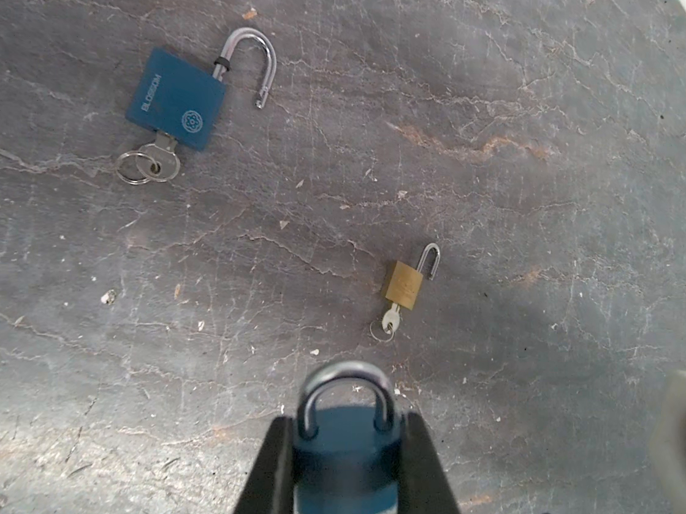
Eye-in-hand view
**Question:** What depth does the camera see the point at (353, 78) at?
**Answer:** 25.3 centimeters

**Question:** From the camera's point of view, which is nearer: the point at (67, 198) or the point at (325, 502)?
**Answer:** the point at (325, 502)

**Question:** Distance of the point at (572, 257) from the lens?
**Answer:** 38.7 centimeters

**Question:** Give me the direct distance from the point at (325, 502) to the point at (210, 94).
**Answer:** 18.3 centimeters

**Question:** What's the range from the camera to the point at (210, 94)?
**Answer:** 19.9 centimeters

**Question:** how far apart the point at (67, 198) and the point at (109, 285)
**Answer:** 4.2 centimeters

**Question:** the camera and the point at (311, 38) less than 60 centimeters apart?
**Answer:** yes

